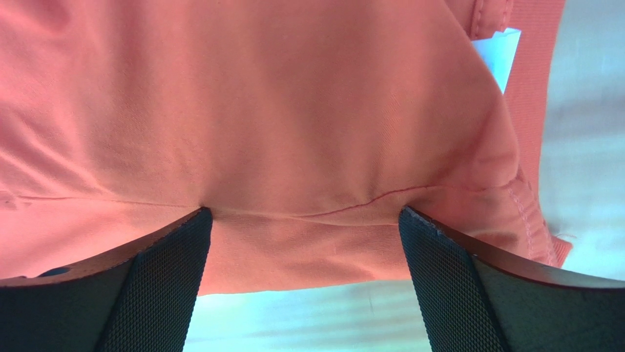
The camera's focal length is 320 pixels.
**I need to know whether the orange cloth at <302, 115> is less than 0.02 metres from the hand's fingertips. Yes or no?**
no

